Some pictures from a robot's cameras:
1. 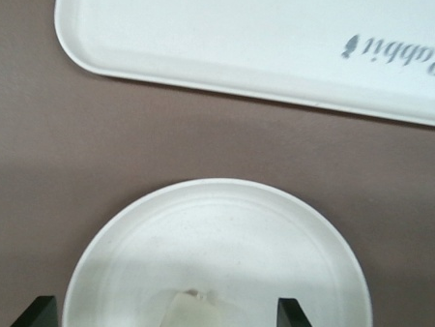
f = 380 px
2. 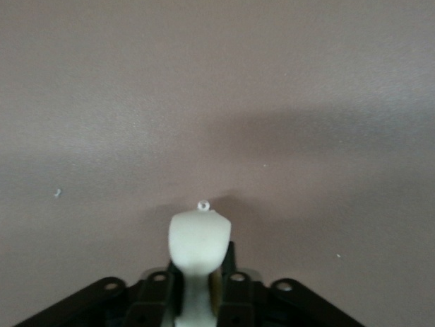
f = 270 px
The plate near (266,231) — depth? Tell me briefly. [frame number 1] About 25.9 centimeters.
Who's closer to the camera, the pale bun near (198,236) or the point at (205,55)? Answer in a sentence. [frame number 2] The pale bun near (198,236) is the nearer one.
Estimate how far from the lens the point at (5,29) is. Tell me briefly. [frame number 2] 17.8 centimeters from the camera.
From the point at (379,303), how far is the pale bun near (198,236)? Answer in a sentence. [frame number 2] They're about 14.4 centimeters apart.
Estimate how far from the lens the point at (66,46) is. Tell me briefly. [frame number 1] Approximately 23.6 centimeters.
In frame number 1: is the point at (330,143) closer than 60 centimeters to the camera Yep.
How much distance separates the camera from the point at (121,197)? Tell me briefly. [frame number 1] 25.3 centimeters, roughly.
